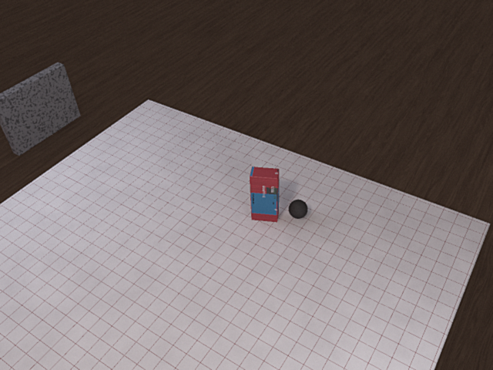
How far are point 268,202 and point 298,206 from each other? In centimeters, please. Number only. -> 6.4
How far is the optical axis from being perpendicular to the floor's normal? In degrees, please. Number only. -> 43
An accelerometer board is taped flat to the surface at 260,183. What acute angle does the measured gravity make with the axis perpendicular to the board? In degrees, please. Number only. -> 90
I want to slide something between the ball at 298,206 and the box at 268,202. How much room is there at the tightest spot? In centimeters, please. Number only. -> 2.0
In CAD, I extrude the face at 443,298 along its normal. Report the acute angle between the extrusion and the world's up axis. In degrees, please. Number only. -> 0
